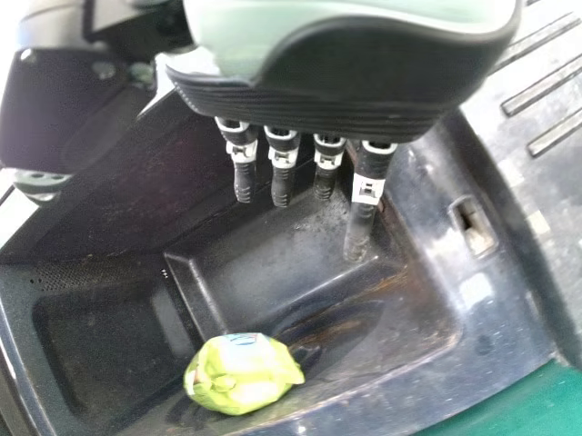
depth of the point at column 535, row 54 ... 12 centimeters
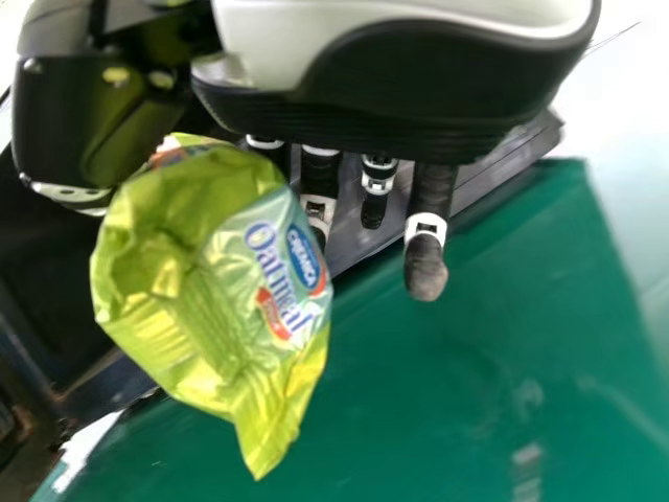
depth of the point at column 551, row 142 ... 20 centimeters
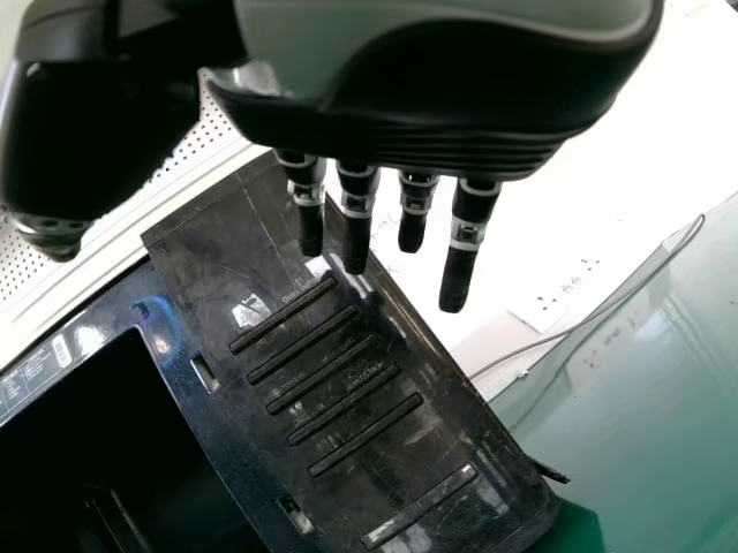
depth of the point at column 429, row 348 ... 20 centimeters
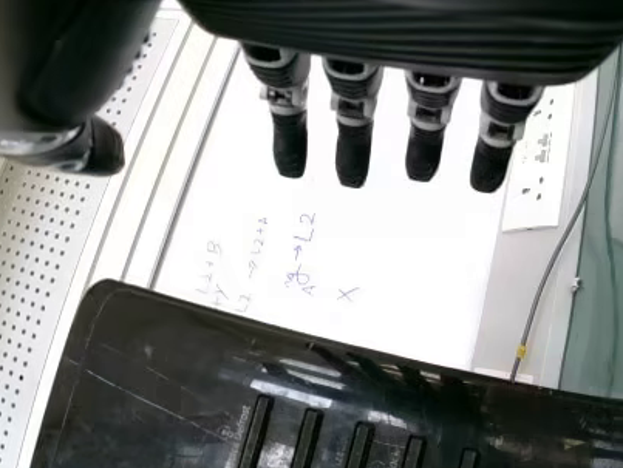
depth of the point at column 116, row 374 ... 20 centimeters
